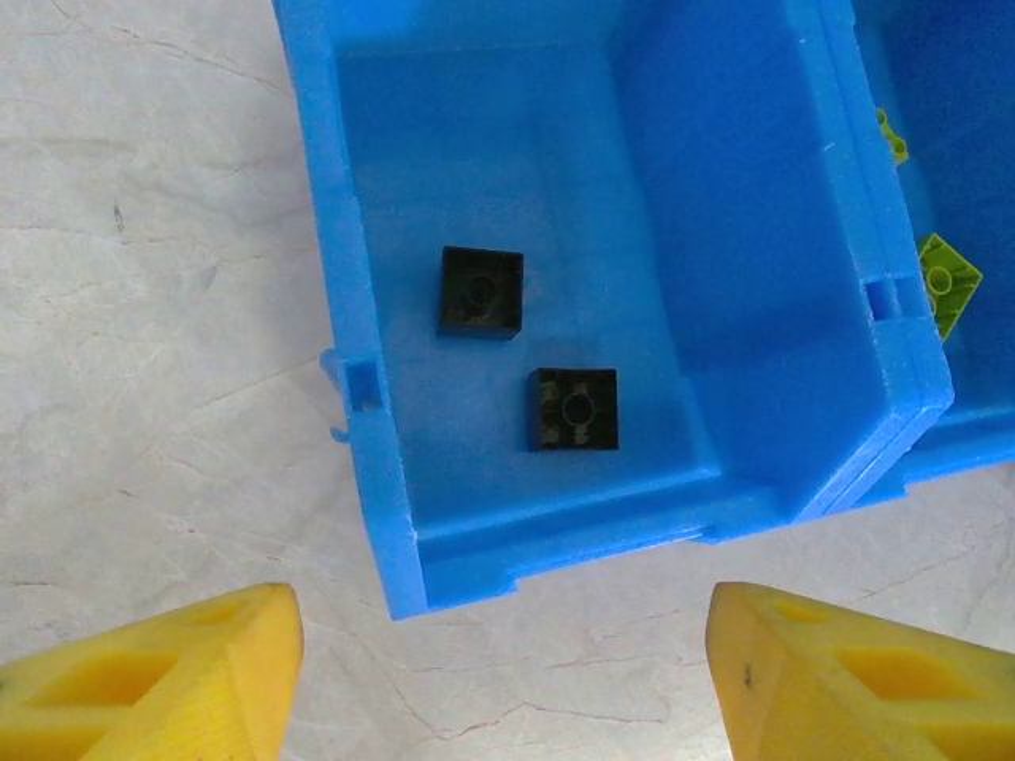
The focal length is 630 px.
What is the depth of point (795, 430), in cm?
20.6
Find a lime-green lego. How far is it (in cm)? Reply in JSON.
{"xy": [953, 278], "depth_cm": 28.4}
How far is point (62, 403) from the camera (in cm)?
23.2
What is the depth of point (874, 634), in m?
0.072
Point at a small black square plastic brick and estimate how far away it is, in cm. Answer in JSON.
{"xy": [481, 281], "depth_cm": 24.5}
